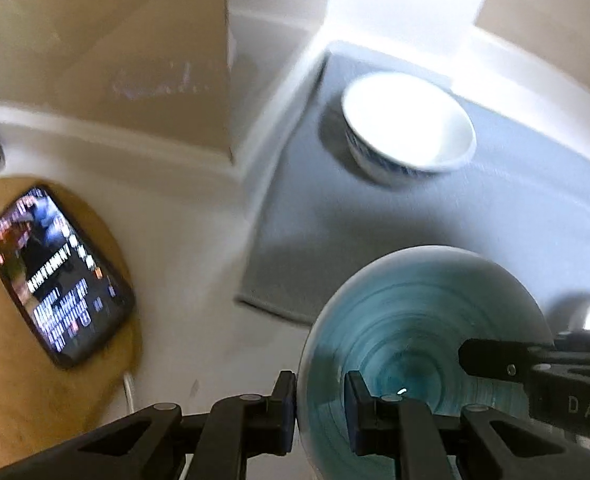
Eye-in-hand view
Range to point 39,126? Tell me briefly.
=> It's 314 millimeters away.
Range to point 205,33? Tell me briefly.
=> It's 205 millimeters away.
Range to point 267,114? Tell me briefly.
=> It's 328 millimeters away.
